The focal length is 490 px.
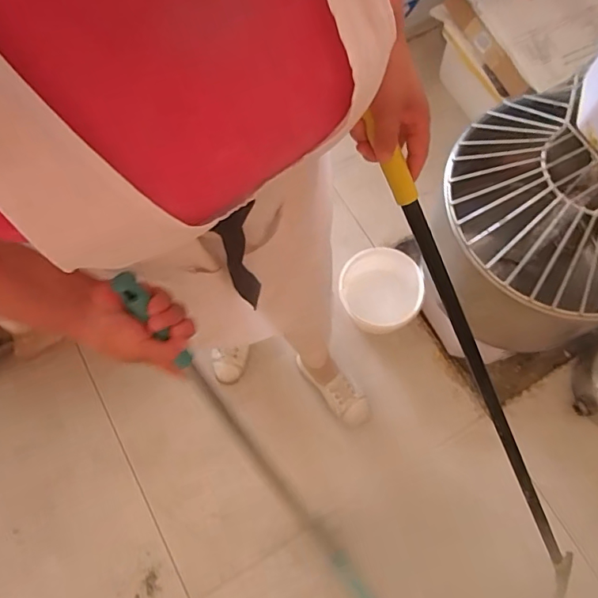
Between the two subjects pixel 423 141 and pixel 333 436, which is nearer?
pixel 423 141

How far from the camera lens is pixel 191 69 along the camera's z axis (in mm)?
230

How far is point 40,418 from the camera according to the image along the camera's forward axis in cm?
120.1

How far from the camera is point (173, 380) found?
1224 mm

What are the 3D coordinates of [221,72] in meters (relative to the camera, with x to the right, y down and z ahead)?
(-0.036, -0.108, 0.236)

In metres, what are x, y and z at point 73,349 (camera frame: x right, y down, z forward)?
(-0.544, 0.123, 1.234)

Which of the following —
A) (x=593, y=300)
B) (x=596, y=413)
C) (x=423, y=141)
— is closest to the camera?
(x=423, y=141)

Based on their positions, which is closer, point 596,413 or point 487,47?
point 596,413

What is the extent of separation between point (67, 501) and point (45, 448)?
0.439 feet

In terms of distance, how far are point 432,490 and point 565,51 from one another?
111.1 centimetres

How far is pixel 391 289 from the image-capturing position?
117.5cm

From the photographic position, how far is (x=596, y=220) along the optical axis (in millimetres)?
664

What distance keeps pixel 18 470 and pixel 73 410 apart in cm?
17.0

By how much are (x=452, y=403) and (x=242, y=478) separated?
1.760 ft

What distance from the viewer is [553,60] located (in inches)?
45.14

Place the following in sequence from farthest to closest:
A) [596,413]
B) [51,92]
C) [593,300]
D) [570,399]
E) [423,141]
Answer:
1. [570,399]
2. [596,413]
3. [593,300]
4. [423,141]
5. [51,92]

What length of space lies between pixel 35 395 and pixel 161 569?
1.637 ft

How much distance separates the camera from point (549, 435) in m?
1.174

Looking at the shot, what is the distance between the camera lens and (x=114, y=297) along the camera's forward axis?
1.490ft

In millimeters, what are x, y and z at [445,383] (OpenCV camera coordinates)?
(370, 212, 1203)

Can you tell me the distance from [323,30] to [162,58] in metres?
0.076

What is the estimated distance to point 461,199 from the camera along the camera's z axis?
2.523 ft

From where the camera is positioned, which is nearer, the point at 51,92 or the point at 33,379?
the point at 51,92
